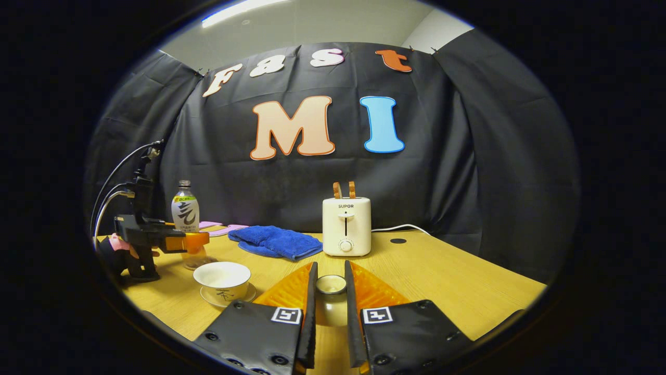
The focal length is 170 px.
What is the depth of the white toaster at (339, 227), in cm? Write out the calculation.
Actual size ~ 13.2 cm
Opposite edges: (322, 227), (370, 227)
Apparent size = 370 - 322 = 48 px
Depth = focal length * actual size / apparent size = 170 * 13.2 / 48 = 46.8 cm
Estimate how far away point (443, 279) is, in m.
0.241
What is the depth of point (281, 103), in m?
0.707
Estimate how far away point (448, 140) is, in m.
0.635
